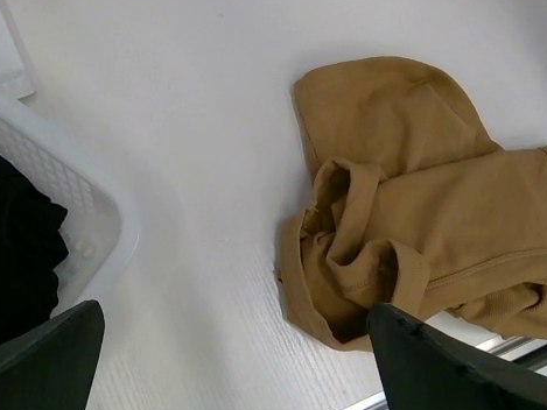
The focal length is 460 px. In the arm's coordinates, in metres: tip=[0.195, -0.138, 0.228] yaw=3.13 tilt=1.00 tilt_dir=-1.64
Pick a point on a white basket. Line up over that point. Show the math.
White basket: at (71, 189)
Where the gripper would land: (215, 312)
Gap right in the picture ≈ -0.099 m
Gap up in the picture ≈ 0.080 m
Picture right, in the arm's axes = (cos(yaw), sin(yaw)) = (cos(3.13), sin(3.13)) = (-1.000, 0.012)
Picture up, in the arm's axes = (-sin(yaw), cos(yaw)) = (-0.012, -1.000)
Move = gap right × picture right + gap up × picture up = -0.099 × (-1.000, 0.012) + 0.080 × (-0.012, -1.000) = (0.098, -0.081) m
Goal = tip + move = (0.195, -0.138) + (0.098, -0.081) = (0.293, -0.219) m
Length of the move = √(0.098² + (-0.081)²) = 0.127 m
Lined up to begin with (within 0.02 m)? 0.127 ≥ 0.02, so no
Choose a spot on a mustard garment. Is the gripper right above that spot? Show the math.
Mustard garment: at (428, 219)
Where the gripper would land: (215, 312)
Gap right in the picture ≈ 0.162 m
Gap up in the picture ≈ 0.075 m
Picture right, in the arm's axes = (cos(yaw), sin(yaw)) = (cos(3.13), sin(3.13)) = (-1.000, 0.012)
Picture up, in the arm's axes = (-sin(yaw), cos(yaw)) = (-0.012, -1.000)
Move = gap right × picture right + gap up × picture up = 0.162 × (-1.000, 0.012) + 0.075 × (-0.012, -1.000) = (-0.163, -0.073) m
Goal = tip + move = (0.195, -0.138) + (-0.163, -0.073) = (0.032, -0.211) m
Length of the move = √((-0.163)² + (-0.073)²) = 0.179 m
Lined up (within 0.02 m)? 0.179 ≥ 0.02, so no
